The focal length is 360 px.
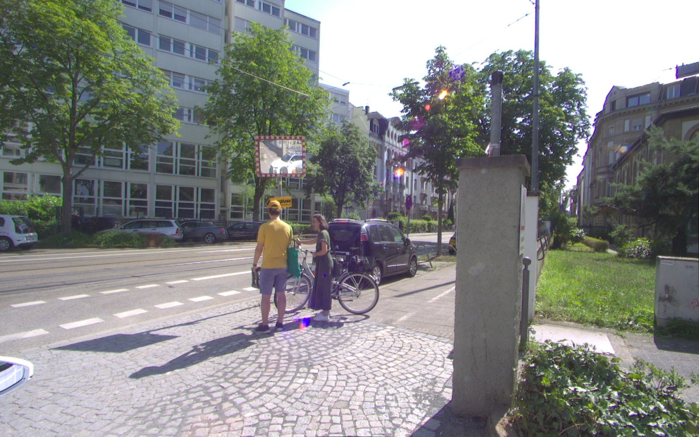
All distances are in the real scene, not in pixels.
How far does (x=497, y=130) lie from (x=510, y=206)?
0.67 m

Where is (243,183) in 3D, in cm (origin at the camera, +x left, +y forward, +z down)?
(970, 3262, -366)

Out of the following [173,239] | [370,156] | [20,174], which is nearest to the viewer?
[173,239]

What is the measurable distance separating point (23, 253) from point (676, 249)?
90.1 ft

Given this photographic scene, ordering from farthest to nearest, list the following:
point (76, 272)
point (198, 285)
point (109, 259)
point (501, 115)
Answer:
point (109, 259) → point (76, 272) → point (198, 285) → point (501, 115)

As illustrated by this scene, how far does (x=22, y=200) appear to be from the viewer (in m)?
24.6

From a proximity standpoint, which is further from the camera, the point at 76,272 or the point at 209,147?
the point at 209,147

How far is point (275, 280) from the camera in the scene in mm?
4988

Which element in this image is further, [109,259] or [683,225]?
[683,225]

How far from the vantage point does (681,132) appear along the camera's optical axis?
19.9 meters

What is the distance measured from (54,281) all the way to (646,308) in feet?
38.5

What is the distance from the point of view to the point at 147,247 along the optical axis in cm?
1814

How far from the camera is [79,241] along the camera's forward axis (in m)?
17.4

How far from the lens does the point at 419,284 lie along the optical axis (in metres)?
9.32

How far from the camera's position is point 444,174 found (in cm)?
1603

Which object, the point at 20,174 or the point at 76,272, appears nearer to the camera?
the point at 76,272

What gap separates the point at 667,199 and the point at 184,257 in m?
20.3

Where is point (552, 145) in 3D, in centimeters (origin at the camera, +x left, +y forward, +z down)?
(-1724, 3037, -654)

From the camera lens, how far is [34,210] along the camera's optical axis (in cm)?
2071

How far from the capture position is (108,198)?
28.8 m

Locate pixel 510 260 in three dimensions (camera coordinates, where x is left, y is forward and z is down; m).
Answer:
(-1.19, 2.64, 0.26)

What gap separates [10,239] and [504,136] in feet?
62.7

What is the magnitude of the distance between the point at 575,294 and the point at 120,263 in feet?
41.1
